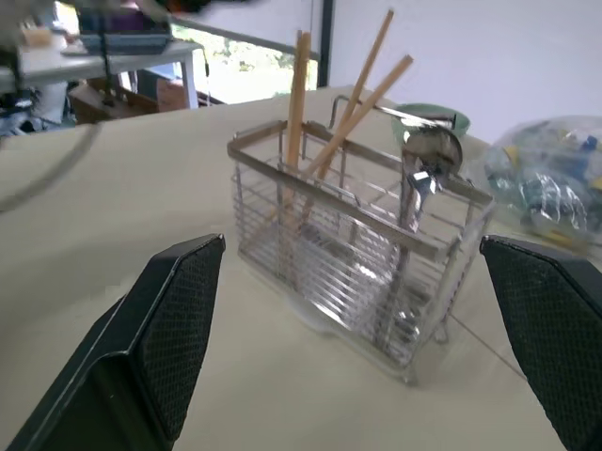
**Question:** I'm trying to tell which is farther from the camera, the small shiny metal spoon at (x=429, y=154) or the spot at (x=565, y=149).
**Answer:** It's the spot at (x=565, y=149).

**Question:** Estimate the camera's range to the spot at (x=198, y=342).
**Answer:** I'd estimate 8.1 cm.

**Question:** Figure out whether the spot at (x=319, y=23) or the spot at (x=582, y=249) is nearer the camera.
**Answer:** I'd say the spot at (x=582, y=249).

**Question:** what is distance of the spot at (x=147, y=351) to the camera
**Answer:** 6.0 cm or so.

**Question:** Compute the norm of the vector from the spot at (x=582, y=249) to the small shiny metal spoon at (x=429, y=154).
**Answer:** Straight line: 29.9 cm.

**Question:** Camera-to-spot at (x=535, y=163) range?
**Answer:** The spot at (x=535, y=163) sits about 48.6 cm away.

